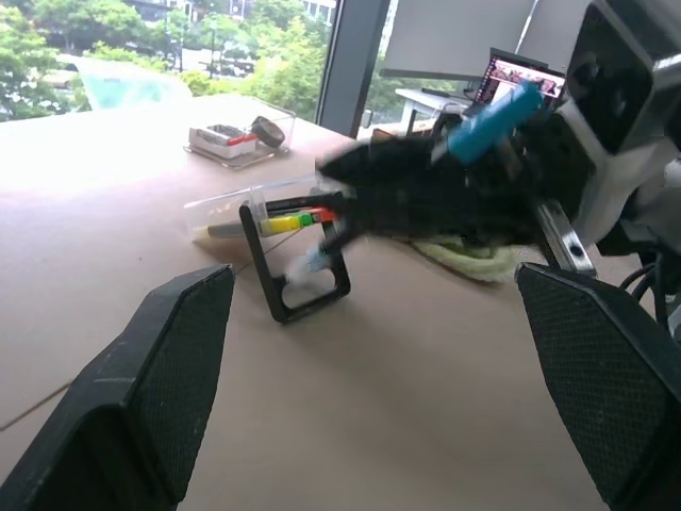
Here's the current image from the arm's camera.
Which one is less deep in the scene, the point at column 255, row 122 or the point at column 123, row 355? the point at column 123, row 355
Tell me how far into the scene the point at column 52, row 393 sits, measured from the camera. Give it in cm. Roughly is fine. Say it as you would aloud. twenty-three centimetres
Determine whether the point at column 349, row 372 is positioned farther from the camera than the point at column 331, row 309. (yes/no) no
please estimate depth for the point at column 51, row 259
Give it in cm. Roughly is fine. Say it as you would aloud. thirty-one centimetres
